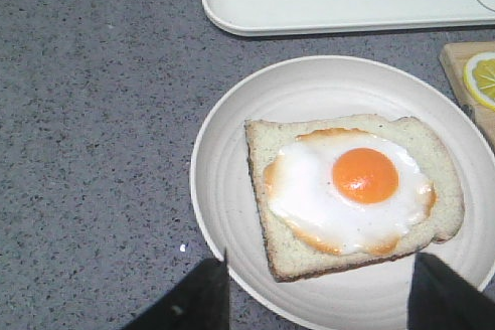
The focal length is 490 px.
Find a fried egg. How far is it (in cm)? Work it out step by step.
Pixel: (347, 188)
Edges: (297, 138), (398, 241)
Size in the image = √((398 − 297)² + (241 − 138)²) = 144 px
True size ≈ 9.0 cm
Distance from the camera = focal length × true size / size in the image = 490 × 9.0 / 144 = 30.6 cm
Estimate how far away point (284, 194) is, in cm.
29.0
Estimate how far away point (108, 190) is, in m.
0.300
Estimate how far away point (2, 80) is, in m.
0.327
